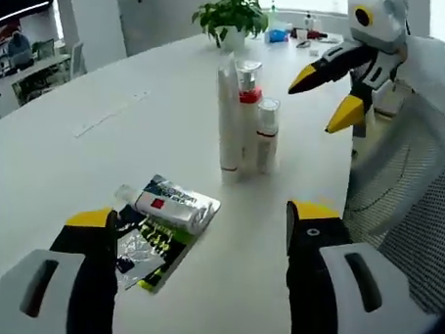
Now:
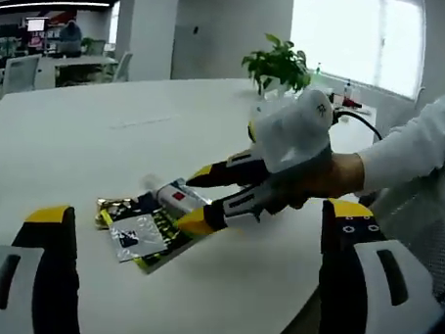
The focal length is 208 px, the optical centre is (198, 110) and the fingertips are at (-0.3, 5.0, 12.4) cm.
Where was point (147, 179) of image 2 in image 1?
[121, 192]
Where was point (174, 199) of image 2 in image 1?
[154, 208]
